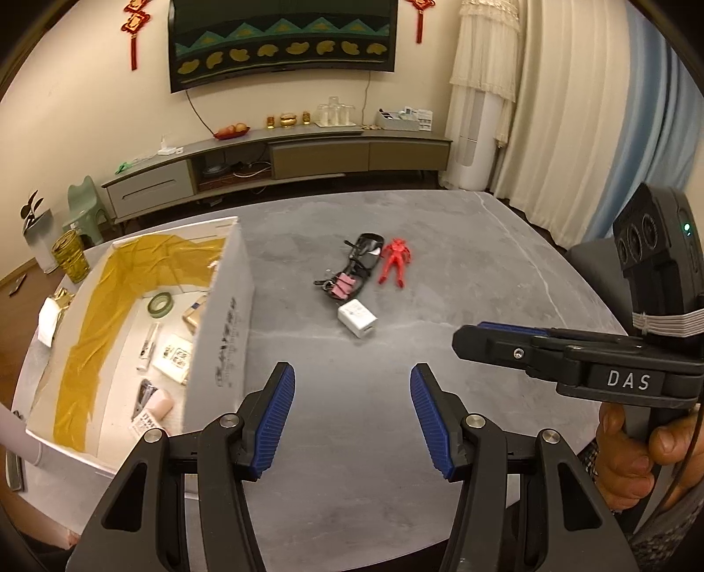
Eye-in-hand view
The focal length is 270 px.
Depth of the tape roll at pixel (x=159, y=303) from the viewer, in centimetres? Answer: 35.9 centimetres
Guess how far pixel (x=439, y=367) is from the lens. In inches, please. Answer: 12.2 inches
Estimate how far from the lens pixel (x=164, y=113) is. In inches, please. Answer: 44.0 inches
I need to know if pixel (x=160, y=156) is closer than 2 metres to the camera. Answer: Yes
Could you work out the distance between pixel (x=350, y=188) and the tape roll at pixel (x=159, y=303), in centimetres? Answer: 153.5 centimetres
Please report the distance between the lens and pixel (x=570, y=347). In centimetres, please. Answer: 7.7 centimetres
